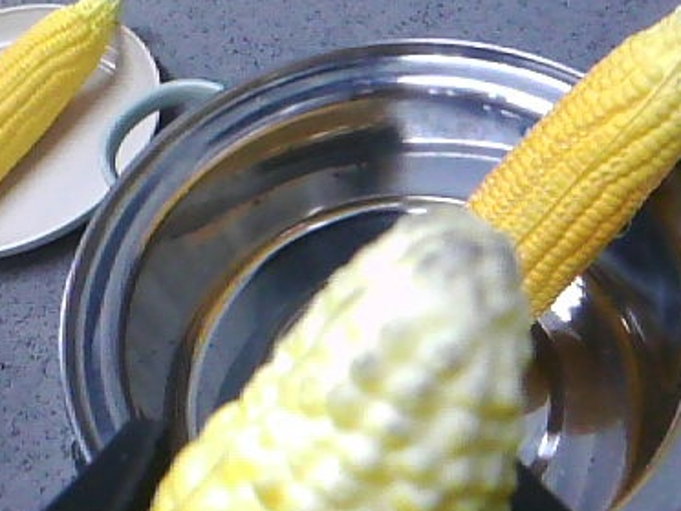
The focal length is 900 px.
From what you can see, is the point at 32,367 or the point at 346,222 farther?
the point at 32,367

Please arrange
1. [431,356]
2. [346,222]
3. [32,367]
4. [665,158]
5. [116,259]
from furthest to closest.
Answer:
[32,367]
[346,222]
[116,259]
[665,158]
[431,356]

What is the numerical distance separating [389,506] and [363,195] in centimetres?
33.2

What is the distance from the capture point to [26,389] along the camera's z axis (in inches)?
18.59

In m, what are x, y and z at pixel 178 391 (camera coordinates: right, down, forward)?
(-0.063, 0.053, 0.352)

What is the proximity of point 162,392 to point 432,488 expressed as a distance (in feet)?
0.905

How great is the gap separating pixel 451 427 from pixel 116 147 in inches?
13.09

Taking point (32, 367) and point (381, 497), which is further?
point (32, 367)

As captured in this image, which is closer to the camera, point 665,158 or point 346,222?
point 665,158

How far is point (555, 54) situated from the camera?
0.568m

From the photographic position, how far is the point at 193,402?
1.168ft

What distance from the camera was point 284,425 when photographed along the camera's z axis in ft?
0.279

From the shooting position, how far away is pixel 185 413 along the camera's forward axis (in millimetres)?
350

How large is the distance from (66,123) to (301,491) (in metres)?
0.521

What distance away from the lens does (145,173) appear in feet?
1.188

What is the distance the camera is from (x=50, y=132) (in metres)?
0.562

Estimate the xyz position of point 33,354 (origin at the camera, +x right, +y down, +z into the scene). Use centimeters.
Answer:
(-16.5, 5.3, 48.4)

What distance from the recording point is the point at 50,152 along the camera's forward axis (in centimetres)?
55.2

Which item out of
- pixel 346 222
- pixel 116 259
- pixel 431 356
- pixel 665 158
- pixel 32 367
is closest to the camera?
pixel 431 356

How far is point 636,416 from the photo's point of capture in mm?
354

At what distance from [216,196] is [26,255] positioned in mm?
195

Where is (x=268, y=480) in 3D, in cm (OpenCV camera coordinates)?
(-0.7, 2.1, 8.4)

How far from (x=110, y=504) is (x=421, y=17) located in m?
0.545
